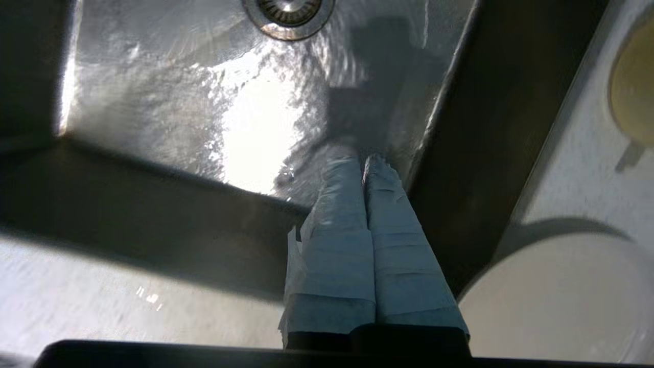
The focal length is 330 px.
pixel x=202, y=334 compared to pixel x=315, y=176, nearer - Pixel x=202, y=334.
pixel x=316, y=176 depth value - 18.2 inches.
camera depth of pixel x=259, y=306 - 10.5 inches.
